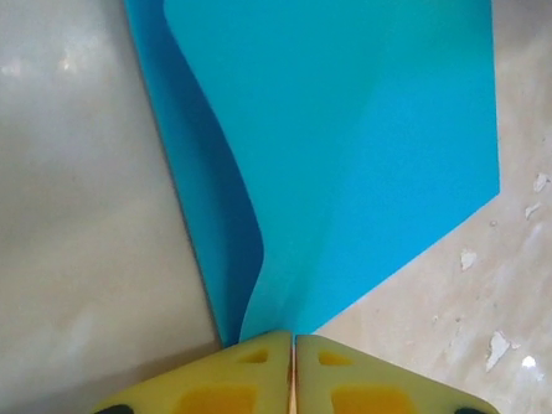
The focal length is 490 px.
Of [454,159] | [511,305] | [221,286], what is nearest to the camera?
[221,286]

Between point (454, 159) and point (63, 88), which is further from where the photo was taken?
point (454, 159)

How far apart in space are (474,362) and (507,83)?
3.35 inches

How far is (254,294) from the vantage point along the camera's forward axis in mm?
90

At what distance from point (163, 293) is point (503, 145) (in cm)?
10.9

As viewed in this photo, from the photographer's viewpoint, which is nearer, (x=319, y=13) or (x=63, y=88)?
(x=63, y=88)

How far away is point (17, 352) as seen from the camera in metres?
0.066

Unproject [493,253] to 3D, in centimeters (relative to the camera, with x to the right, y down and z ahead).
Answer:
(6.6, 1.4, 14.7)

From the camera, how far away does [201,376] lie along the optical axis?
7.6 cm

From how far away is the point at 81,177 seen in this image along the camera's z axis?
0.220 feet

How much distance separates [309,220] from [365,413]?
0.036 metres

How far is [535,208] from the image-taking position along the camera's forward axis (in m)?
0.161

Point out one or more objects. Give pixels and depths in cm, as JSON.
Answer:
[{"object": "sheet", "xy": [335, 102], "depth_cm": 9.4}]

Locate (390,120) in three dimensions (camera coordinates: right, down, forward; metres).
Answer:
(0.025, -0.019, 0.105)

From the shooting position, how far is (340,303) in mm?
106

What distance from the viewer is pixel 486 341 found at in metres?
0.154

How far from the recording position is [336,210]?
10.0 centimetres

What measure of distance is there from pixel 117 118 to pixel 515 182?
0.126 meters
